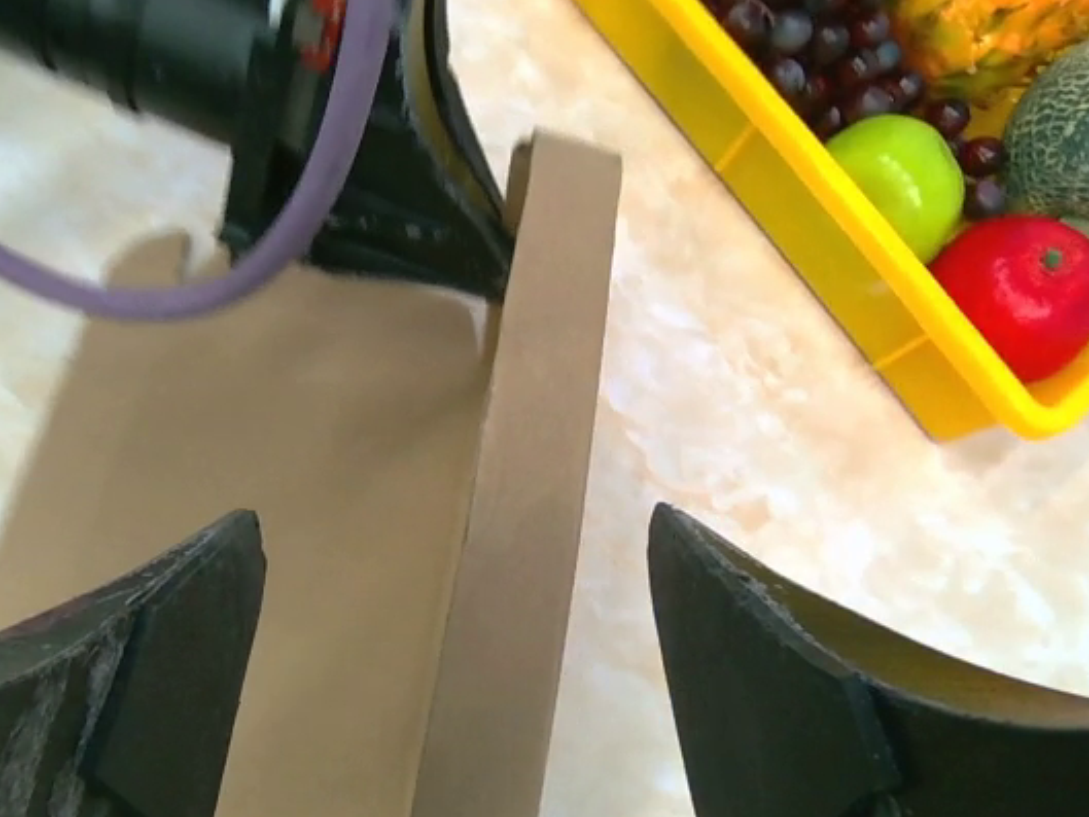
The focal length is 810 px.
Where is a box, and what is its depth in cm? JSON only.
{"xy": [406, 441], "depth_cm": 32.9}
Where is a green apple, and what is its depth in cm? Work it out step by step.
Position in the image: (900, 163)
Endpoints: (864, 119), (954, 227)
Size in the image = √((954 − 864)² + (227 − 119)²) = 141 px
Real size ≈ 6.3 cm
Distance from the camera = focal length × real size / size in the image = 810 × 6.3 / 141 = 36.2 cm
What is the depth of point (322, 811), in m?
0.28
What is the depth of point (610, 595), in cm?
32.6
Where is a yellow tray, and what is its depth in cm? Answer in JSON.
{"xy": [956, 385], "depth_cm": 35.3}
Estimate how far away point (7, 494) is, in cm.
29.1
